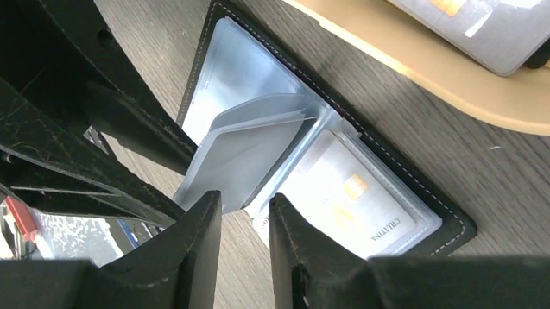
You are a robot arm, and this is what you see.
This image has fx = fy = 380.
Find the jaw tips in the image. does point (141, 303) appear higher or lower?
Lower.
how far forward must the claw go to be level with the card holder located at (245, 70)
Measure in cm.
6.8 cm.
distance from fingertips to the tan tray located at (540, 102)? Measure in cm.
10.0 cm.
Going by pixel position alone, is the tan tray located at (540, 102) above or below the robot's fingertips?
Above.
